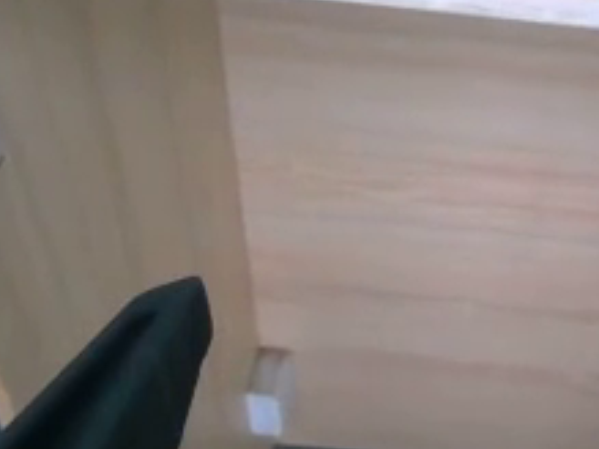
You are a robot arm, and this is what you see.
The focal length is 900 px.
Checking: how far is point (578, 384) from my camera right now? No need to be exact.
~117cm
If I'm looking through this camera, how far away is point (154, 31)? No need to be exact.
~78cm
For this photo, is point (307, 99) or point (50, 283) closer to the camera?
Point (50, 283)
What's the depth to point (220, 203)? No need to be exact.
~99cm
